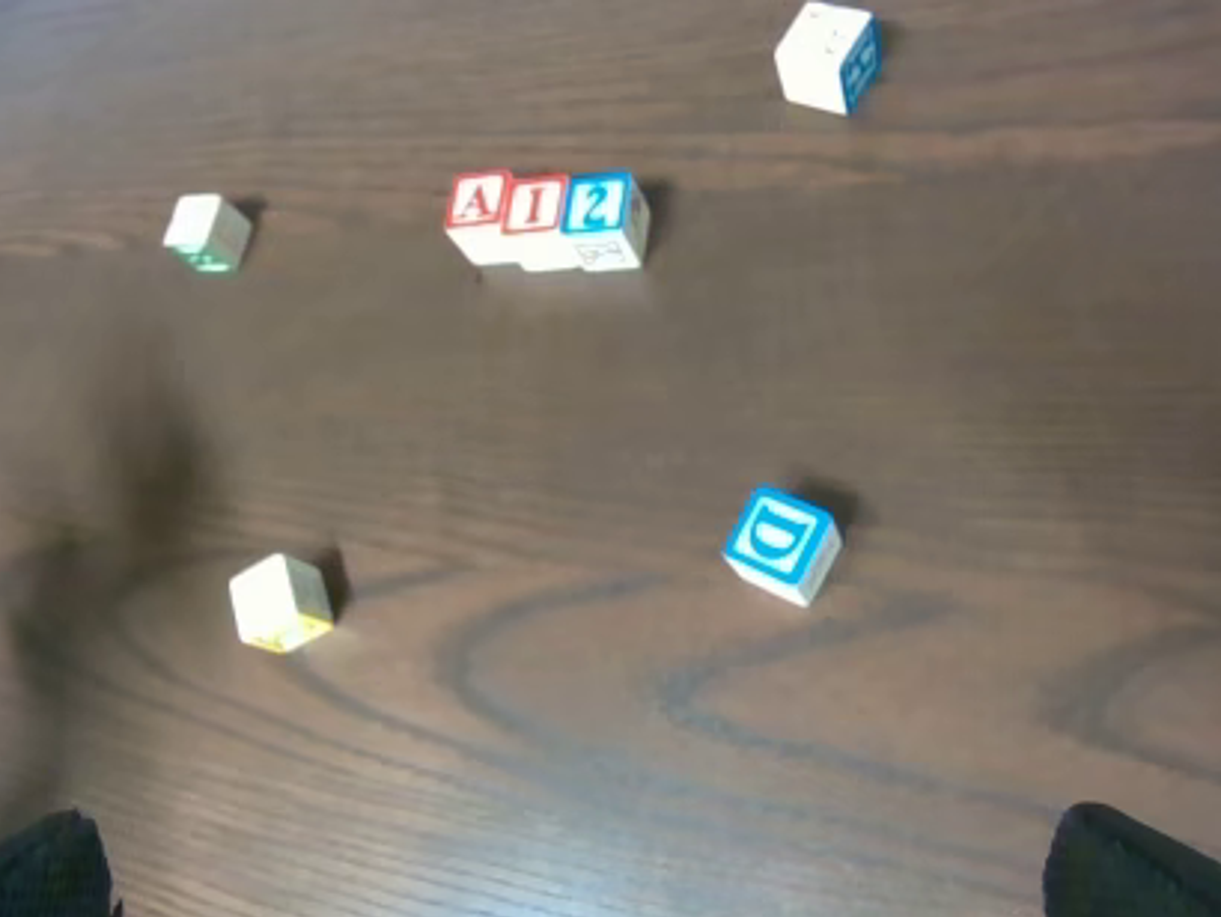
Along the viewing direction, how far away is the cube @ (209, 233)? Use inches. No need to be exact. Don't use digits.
Twenty inches
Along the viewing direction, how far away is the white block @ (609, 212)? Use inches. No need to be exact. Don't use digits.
Sixteen inches
